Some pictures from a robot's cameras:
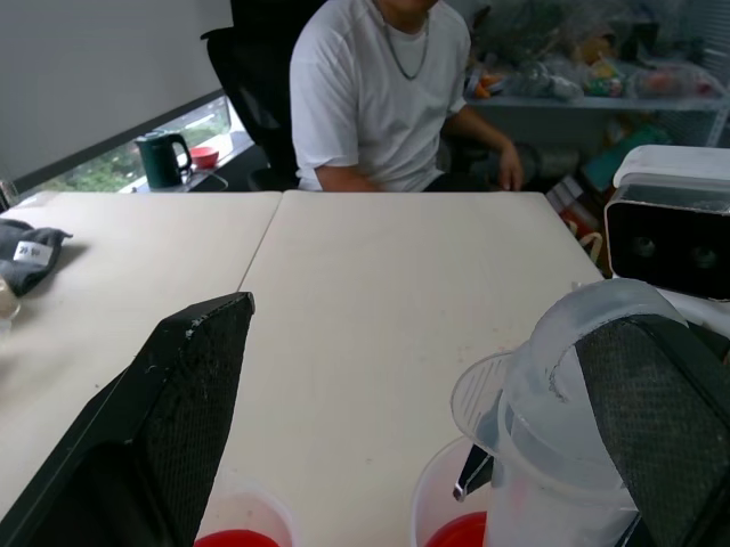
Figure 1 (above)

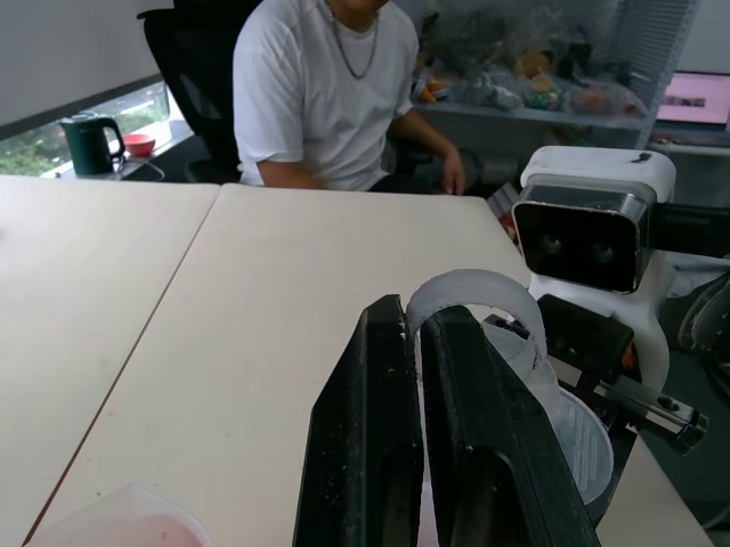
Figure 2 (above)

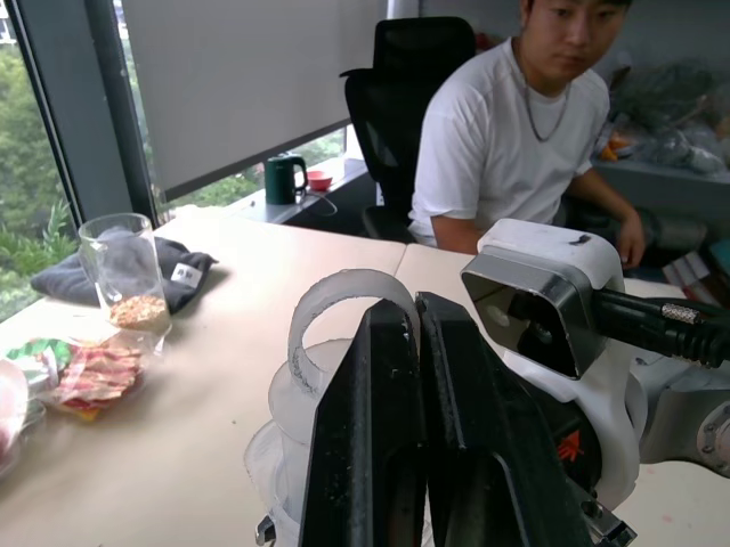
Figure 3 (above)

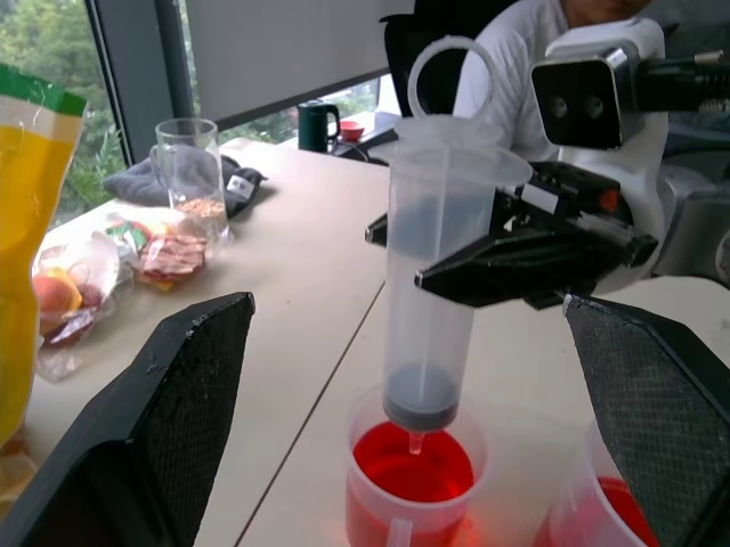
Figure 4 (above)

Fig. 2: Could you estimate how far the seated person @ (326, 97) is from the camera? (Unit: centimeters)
The seated person @ (326, 97) has a depth from the camera of 88.1 centimeters.
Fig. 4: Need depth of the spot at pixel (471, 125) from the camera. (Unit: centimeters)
The camera is separated from the spot at pixel (471, 125) by 15.0 centimeters.
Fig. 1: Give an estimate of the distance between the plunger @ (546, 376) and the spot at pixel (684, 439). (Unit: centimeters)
In the real scene, the plunger @ (546, 376) and the spot at pixel (684, 439) are separated by 4.2 centimeters, point to point.
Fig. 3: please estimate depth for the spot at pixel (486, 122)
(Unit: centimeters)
The camera sees the spot at pixel (486, 122) at a depth of 85.3 centimeters.
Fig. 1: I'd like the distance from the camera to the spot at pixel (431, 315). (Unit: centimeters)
The range from the camera to the spot at pixel (431, 315) is 41.3 centimeters.
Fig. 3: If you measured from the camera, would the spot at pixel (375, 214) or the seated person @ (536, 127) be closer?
Of the spot at pixel (375, 214) and the seated person @ (536, 127), the shallower in depth is the seated person @ (536, 127).
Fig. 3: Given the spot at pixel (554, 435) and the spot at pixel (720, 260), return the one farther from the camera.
Depth comparison of the spot at pixel (554, 435) and the spot at pixel (720, 260): the farther is the spot at pixel (720, 260).
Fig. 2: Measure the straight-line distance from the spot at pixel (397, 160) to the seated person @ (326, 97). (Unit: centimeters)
Taking depth into account, the spot at pixel (397, 160) and the seated person @ (326, 97) are 33.1 centimeters apart.
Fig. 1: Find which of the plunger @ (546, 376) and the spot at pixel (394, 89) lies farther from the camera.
Of the plunger @ (546, 376) and the spot at pixel (394, 89), the one farther from the camera is the spot at pixel (394, 89).
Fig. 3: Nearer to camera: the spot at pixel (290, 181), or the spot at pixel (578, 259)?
Comparing the spot at pixel (290, 181) with the spot at pixel (578, 259), the nearer to the camera is the spot at pixel (578, 259).
